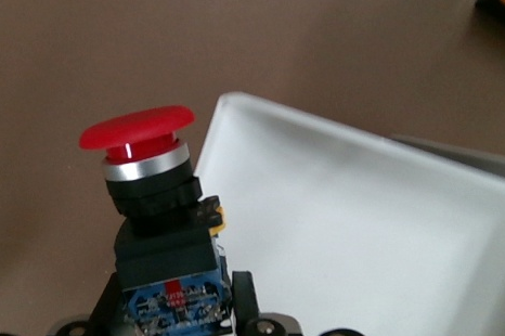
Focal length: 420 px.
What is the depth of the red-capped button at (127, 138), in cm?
13.3
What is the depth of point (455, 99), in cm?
38.2
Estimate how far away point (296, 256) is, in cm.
24.9
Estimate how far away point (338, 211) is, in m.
0.244
